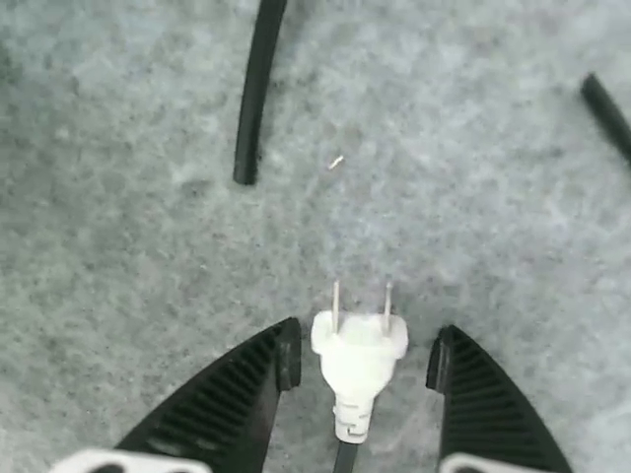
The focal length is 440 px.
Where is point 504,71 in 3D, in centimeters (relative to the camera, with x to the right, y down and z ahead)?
(3.9, -3.6, 9.7)

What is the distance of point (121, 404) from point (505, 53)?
5.93 inches

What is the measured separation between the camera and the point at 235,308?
0.128 metres

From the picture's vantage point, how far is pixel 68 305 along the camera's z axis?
133mm

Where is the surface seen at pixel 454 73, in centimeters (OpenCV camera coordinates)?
(2.8, -3.6, 9.8)

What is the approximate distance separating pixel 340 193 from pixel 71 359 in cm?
10.2

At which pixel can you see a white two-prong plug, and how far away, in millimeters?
(360, 347), 116 millimeters

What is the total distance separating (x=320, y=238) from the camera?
11.7 centimetres

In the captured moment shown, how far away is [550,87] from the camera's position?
0.319 ft

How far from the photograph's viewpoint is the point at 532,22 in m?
0.093

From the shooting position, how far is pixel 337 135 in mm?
106

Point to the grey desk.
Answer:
(119, 196)

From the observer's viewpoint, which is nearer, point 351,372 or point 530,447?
point 530,447

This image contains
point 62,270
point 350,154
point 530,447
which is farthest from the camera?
point 62,270

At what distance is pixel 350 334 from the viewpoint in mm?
118

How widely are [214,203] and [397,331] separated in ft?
0.195

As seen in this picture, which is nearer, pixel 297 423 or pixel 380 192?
pixel 380 192

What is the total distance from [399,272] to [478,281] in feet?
0.068

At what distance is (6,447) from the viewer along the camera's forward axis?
0.529 ft
